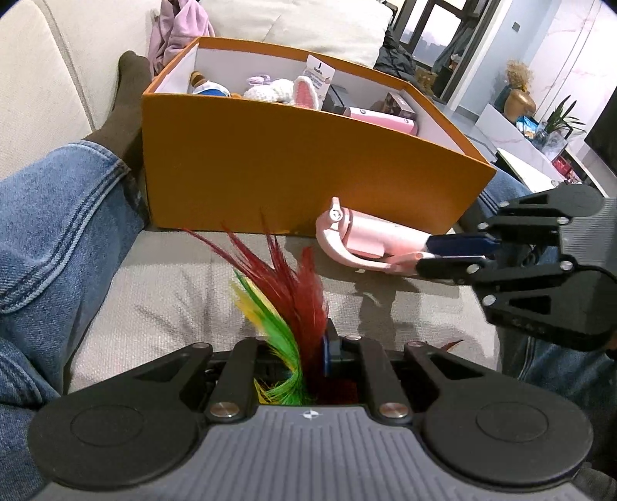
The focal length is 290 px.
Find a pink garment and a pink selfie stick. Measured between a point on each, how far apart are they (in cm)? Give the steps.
Pink garment: pixel (174, 35), depth ~ 34.4 cm
Pink selfie stick: pixel (350, 235), depth ~ 21.1 cm
Gap in the image plane ~ 46.1 cm
Depth gap = 34.4 - 21.1 = 13.3 cm
Total distance = sqrt(gap in the image plane**2 + depth gap**2) = sqrt(46.1**2 + 13.3**2) = 48.0 cm
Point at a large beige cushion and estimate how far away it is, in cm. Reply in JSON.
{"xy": [348, 30], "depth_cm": 47.0}
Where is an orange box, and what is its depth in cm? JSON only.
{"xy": [223, 160], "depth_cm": 17.7}
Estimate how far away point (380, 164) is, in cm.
20.0
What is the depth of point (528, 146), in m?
1.771
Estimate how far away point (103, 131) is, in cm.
22.1
